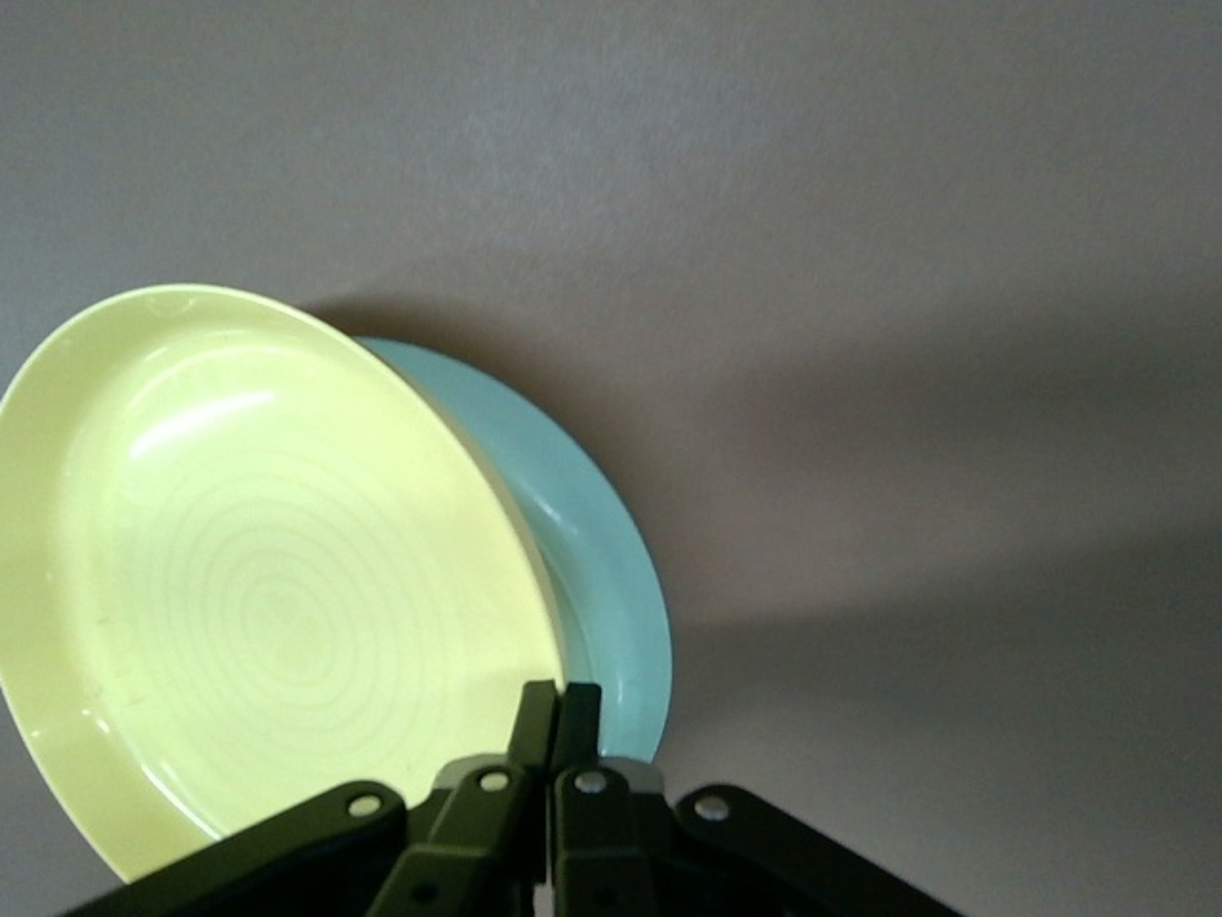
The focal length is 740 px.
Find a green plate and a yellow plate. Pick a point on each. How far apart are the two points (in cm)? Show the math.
Green plate: at (592, 572), depth: about 19.9 cm
Yellow plate: at (266, 593), depth: about 19.6 cm
Offset in the image plane: about 8.7 cm
Depth offset = 19.9 - 19.6 = 0.3 cm
Distance = sqrt(offset in the image plane^2 + depth offset^2) = sqrt(8.7^2 + 0.3^2) = 8.7 cm
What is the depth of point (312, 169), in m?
0.194
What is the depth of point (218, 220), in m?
0.205
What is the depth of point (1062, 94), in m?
0.150
